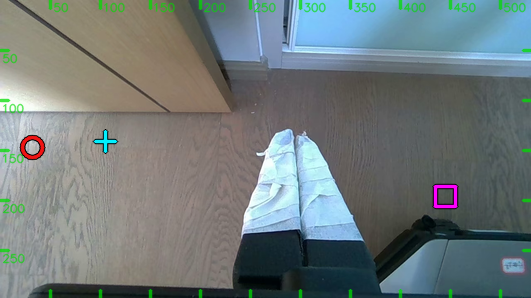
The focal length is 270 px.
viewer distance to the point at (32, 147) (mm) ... 669
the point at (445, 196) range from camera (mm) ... 642
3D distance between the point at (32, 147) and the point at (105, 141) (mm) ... 185
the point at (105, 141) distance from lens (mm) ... 669
